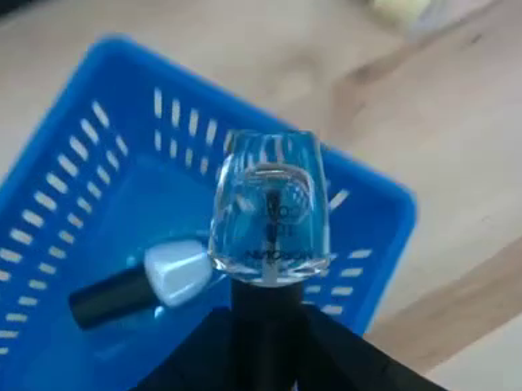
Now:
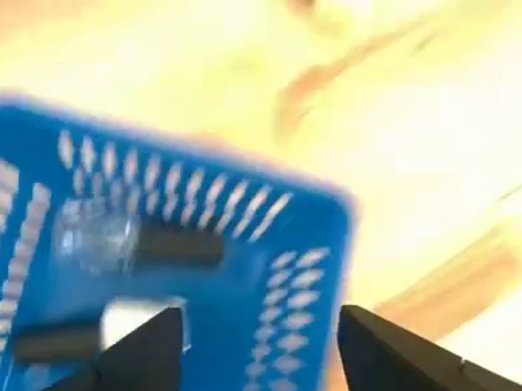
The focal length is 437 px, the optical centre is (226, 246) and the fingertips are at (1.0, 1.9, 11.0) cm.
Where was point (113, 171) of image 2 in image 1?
[195, 134]
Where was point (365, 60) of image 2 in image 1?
[422, 52]
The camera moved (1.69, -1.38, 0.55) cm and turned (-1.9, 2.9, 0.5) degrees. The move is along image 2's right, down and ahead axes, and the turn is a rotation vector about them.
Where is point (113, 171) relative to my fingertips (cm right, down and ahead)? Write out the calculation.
Match in image 1: (195, 134)
Lens distortion: small
Corrected for the turn = (195, 134) rotated by (1.9, -2.9, -0.5) degrees = (171, 118)
Parallax in x = 171 - 113 = 58 px
Pixels from centre = 171 - 226 = -55 px
Depth = (focal length · move right - pixels from centre · move ahead) / parallax = (437 · 1.69 - (-55) · 0.55) / 58 = (738.53 - (-30.25)) / 58 = 768.78 / 58 = 13.3 cm
Right of the camera = (x - centre x) · depth / focal length = (113 - 226) · 13.3 / 437 = -3.4 cm
Down from the camera = (y - centre y) · depth / focal length = (171 - 246) · 13.3 / 437 = -2.3 cm
From the fingertips = (right, down, depth) - fingertips = (-3.4, -2.3, 13.3) - (1.0, 1.9, 11.0) = (-4.4, -4.2, 2.3) cm
Is that point where the fingertips would close? no
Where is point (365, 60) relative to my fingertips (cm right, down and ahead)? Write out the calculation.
Match in image 1: (422, 52)
Lens distortion: small
Corrected for the turn = (422, 52) rotated by (1.9, -2.9, -0.5) degrees = (397, 37)
Parallax in x = 397 - 365 = 32 px
Pixels from centre = 397 - 226 = 171 px
Depth = (focal length · move right - pixels from centre · move ahead) / parallax = (437 · 1.69 - 171 · 0.55) / 32 = (738.53 - 94.05) / 32 = 644.48 / 32 = 20.1 cm
Right of the camera = (x - centre x) · depth / focal length = (365 - 226) · 20.1 / 437 = 6.4 cm
Down from the camera = (y - centre y) · depth / focal length = (60 - 246) · 20.1 / 437 = -8.6 cm
From the fingertips = (right, down, depth) - fingertips = (6.4, -8.6, 20.1) - (1.0, 1.9, 11.0) = (5.4, -10.5, 9.1) cm
Is that point where the fingertips would close? no
